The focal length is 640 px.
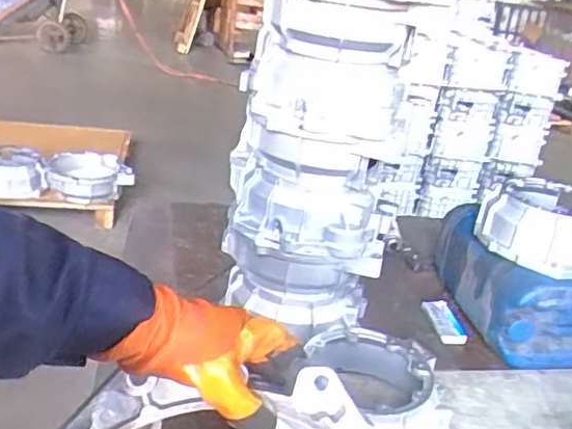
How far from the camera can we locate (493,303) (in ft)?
4.594

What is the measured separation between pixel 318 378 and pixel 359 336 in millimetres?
795

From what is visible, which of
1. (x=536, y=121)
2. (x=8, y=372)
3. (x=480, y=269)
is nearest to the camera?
(x=8, y=372)

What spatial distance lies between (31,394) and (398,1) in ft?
4.571

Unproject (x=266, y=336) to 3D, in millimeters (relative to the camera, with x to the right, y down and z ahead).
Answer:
(-15, 92, 486)

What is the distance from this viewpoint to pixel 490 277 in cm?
141.9

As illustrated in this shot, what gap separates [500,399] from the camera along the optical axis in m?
1.279

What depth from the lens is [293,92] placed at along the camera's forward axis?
3.989ft

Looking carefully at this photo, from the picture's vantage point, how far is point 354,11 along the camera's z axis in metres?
1.076

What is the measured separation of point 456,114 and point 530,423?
1.478 m

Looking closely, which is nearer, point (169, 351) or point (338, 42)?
point (169, 351)

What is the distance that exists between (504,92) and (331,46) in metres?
1.416

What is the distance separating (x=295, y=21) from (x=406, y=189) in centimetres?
170.6

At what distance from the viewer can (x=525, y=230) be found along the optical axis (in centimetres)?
134.3

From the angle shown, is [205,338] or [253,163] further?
[253,163]

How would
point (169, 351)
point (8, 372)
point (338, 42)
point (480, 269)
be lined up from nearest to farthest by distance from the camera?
point (8, 372)
point (169, 351)
point (338, 42)
point (480, 269)

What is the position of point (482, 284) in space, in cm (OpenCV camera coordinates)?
(44.6, 15.8, 144.3)

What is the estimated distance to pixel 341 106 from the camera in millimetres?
1154

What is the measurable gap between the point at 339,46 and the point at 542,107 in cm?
150.0

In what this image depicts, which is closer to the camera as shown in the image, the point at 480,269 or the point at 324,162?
the point at 324,162

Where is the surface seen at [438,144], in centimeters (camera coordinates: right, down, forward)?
(61.6, -28.1, 257.8)

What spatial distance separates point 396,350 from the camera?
1246 mm

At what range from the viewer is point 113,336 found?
0.411 m
